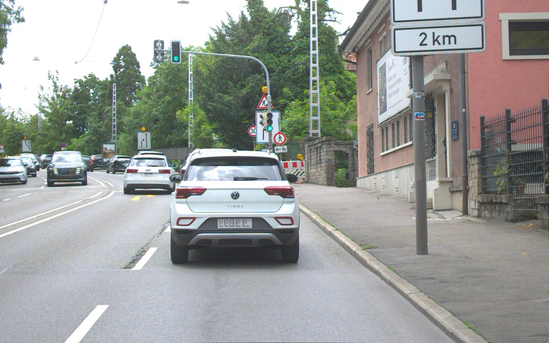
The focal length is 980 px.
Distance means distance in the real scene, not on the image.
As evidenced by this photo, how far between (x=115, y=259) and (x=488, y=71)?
9.65 metres

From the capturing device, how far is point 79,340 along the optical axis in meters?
7.94

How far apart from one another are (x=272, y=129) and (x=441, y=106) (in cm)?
2592

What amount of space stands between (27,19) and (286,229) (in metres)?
54.8

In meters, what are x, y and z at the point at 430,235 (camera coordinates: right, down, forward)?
(2.60, 1.10, 16.15)

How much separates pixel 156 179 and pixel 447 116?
566 inches

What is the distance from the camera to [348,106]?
5220cm

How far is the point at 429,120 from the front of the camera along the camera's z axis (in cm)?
2534

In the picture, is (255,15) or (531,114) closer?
(531,114)

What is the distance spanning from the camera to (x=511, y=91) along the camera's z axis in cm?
2021

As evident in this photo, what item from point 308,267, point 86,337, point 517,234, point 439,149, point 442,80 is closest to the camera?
point 86,337

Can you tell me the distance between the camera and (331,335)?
8.12m

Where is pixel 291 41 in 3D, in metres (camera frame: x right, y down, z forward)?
(1.09, -7.19, 55.91)

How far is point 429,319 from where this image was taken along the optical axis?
29.3 feet

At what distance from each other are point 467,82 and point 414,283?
11.2 m

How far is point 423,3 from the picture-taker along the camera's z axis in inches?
510

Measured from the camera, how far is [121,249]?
15502 mm

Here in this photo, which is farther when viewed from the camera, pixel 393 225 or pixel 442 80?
pixel 442 80

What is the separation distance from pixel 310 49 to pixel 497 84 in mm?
35422

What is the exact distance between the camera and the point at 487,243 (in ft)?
48.2

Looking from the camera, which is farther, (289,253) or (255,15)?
(255,15)

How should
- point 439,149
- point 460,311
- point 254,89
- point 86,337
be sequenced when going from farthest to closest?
point 254,89
point 439,149
point 460,311
point 86,337

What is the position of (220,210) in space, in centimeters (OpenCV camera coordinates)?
(-67, 53, 1243)
